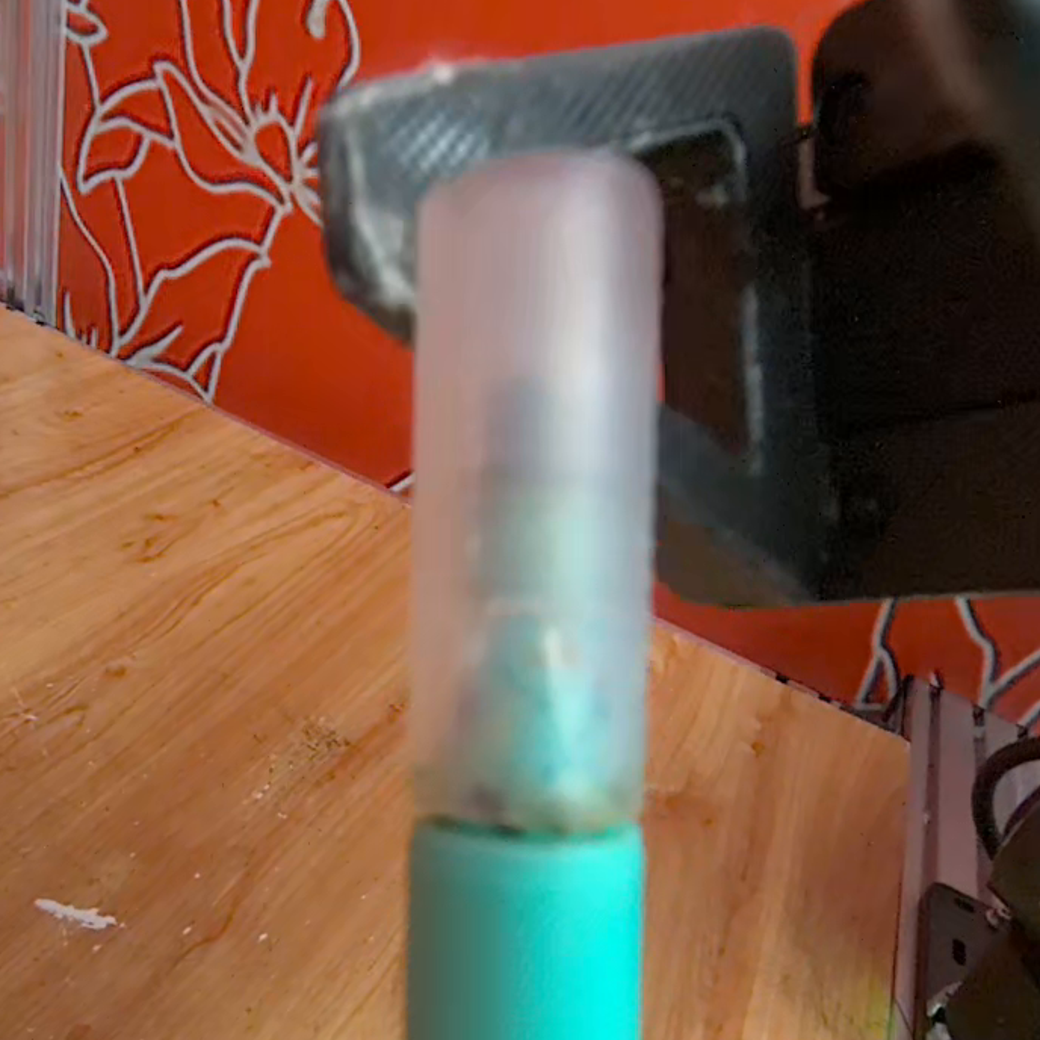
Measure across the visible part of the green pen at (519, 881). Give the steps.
Physical span ~ 1.3 cm
Edges: (410, 879), (643, 884)
Span in pixels = sqrt((643 - 410)**2 + (884 - 879)**2) = 233 px
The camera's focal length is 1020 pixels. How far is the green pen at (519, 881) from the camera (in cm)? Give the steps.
Depth = focal length * physical span / span in pixels = 1020 * 1.3 / 233 = 5.7 cm
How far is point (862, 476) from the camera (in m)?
0.13
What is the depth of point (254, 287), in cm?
74.7
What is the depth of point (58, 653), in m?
0.47
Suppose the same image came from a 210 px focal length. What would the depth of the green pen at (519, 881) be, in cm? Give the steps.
Depth = focal length * physical span / span in pixels = 210 * 1.3 / 233 = 1.2 cm
